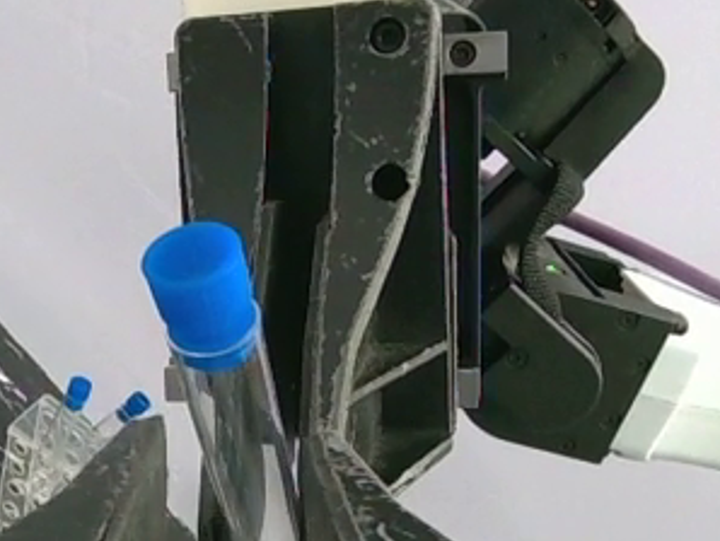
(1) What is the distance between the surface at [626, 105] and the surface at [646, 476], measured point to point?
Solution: 516 millimetres
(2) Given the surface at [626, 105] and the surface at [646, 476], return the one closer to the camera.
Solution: the surface at [626, 105]
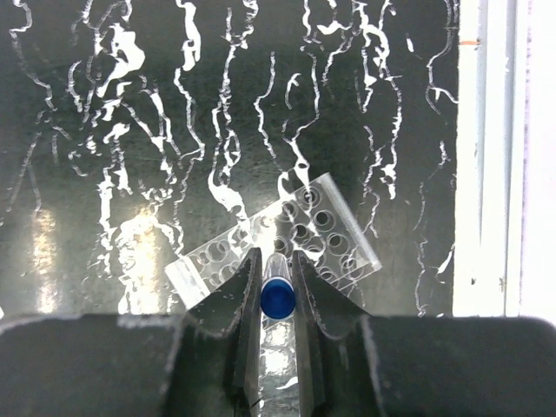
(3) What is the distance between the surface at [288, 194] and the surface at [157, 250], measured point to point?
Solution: 116 millimetres
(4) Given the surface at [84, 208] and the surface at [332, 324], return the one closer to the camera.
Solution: the surface at [332, 324]
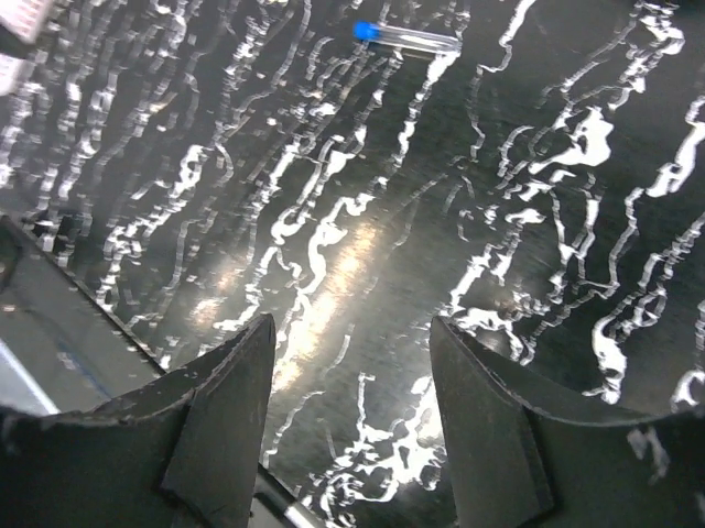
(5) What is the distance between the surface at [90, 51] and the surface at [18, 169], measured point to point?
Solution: 178 millimetres
